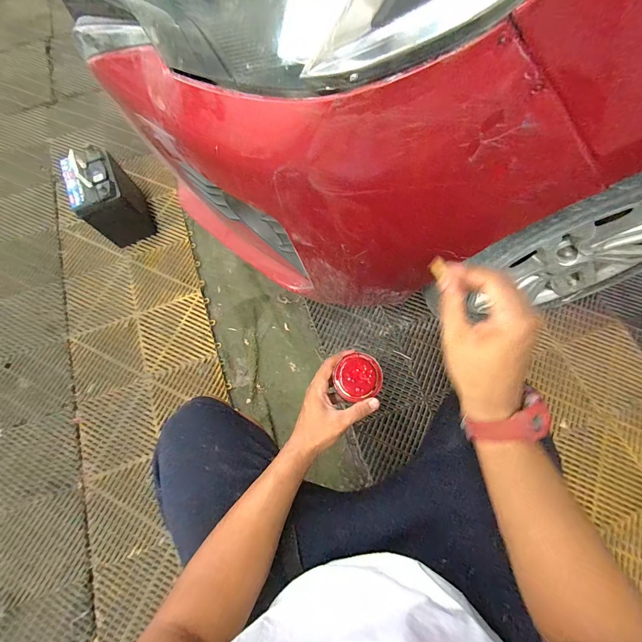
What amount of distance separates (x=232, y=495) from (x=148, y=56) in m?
0.559

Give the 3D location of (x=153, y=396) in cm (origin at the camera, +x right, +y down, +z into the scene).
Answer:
(-44.7, 20.1, 87.9)

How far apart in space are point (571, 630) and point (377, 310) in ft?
2.275

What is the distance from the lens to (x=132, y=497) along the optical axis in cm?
80.8

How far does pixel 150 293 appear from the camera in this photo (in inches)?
38.29

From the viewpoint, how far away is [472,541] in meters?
0.434

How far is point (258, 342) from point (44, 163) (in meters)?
1.110

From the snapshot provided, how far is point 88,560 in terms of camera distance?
2.536 ft

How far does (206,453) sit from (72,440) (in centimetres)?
60.0

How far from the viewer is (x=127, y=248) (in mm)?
1016

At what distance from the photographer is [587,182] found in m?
0.324

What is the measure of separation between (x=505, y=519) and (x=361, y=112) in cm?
40.4

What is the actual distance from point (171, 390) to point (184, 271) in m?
0.355

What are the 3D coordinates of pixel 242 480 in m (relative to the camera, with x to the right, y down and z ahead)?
(-0.114, 0.233, 0.480)

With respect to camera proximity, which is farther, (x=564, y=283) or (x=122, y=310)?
(x=122, y=310)

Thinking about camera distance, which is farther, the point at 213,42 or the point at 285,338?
the point at 285,338

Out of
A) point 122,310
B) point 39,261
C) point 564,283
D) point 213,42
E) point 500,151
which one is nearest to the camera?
point 500,151

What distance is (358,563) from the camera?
0.419 metres

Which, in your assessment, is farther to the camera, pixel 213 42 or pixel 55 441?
pixel 55 441

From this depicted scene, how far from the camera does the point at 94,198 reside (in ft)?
2.849

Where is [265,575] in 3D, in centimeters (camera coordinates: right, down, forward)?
(-6.7, 31.3, 40.7)

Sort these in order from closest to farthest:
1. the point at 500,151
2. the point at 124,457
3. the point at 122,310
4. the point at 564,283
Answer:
the point at 500,151 < the point at 564,283 < the point at 124,457 < the point at 122,310

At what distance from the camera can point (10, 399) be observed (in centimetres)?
87.9
